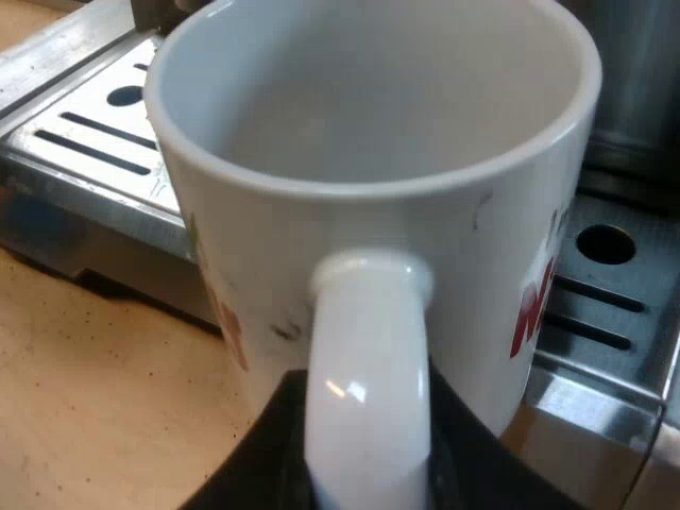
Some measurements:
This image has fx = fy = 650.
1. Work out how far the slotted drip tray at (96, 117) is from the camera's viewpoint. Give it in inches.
About 11.8 in from the camera.
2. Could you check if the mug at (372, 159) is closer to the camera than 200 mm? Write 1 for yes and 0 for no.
1
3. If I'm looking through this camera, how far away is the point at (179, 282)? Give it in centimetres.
About 25.0 cm from the camera.
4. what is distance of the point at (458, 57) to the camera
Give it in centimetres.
14.8 cm, roughly.
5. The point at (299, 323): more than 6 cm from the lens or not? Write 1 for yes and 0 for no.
1
